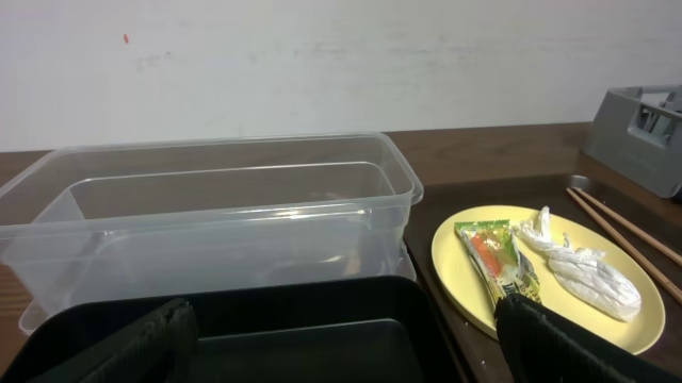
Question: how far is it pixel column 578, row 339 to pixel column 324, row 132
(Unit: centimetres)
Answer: Straight line: 56.3 centimetres.

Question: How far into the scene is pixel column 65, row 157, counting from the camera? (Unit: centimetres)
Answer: Roughly 31.0 centimetres.

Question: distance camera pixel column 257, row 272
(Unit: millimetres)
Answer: Approximately 270 millimetres.

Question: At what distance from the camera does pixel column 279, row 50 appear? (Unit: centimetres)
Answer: I'd estimate 52.7 centimetres.

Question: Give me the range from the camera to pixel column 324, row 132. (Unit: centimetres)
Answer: It's about 60.6 centimetres away.

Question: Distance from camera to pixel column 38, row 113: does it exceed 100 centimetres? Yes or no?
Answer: No.

